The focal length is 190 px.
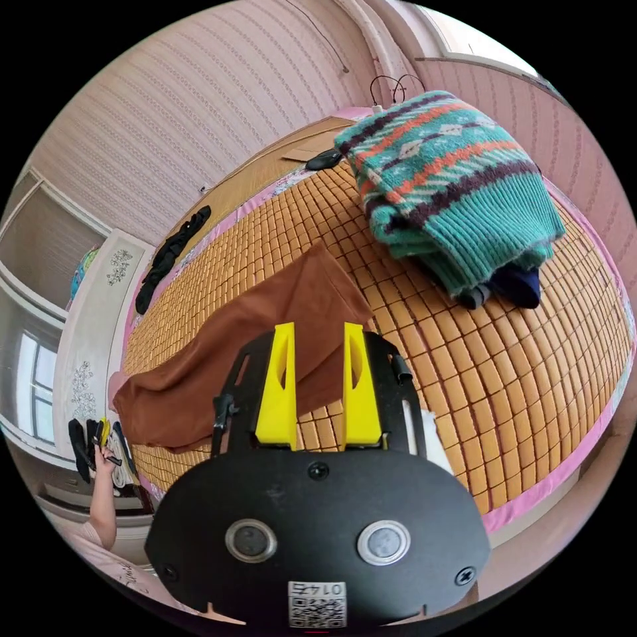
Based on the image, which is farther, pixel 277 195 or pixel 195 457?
pixel 277 195

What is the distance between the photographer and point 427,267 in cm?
21.8

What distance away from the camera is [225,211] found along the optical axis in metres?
0.656

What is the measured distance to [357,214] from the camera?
1.027ft

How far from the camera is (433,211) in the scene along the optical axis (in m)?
0.151

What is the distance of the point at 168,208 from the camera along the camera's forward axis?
1087 millimetres

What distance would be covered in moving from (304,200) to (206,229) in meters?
0.555

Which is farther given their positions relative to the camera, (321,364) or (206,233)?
(206,233)

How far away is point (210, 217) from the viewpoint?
0.736m

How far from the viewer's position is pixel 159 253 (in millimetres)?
779

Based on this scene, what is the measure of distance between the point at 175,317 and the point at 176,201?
52.95 inches

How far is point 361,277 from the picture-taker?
26.7 centimetres

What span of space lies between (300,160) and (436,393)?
822mm

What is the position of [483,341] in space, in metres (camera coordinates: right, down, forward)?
(0.191, 0.018, 0.165)

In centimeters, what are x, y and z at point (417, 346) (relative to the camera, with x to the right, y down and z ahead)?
(11.6, 2.5, 20.1)

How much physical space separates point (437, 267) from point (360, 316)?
0.380 feet

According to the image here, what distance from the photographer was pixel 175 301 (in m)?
0.567

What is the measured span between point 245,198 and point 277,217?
1.158 feet

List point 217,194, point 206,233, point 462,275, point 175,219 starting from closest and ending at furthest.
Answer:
point 462,275, point 206,233, point 217,194, point 175,219

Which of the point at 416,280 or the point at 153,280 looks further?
the point at 153,280

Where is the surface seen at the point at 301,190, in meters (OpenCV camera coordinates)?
(-0.049, -0.374, 0.438)

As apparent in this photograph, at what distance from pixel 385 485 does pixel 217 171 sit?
69.00 inches

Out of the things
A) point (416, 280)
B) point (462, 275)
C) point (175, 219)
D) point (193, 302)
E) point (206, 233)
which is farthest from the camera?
point (175, 219)
